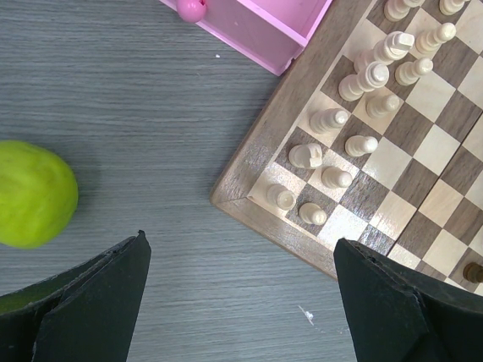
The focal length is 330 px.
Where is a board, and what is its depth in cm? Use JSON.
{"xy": [437, 183], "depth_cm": 26.0}
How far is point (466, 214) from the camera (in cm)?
26.6
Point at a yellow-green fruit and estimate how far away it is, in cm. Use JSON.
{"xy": [27, 185], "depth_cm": 19.2}
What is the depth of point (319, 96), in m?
0.239
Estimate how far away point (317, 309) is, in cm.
29.1
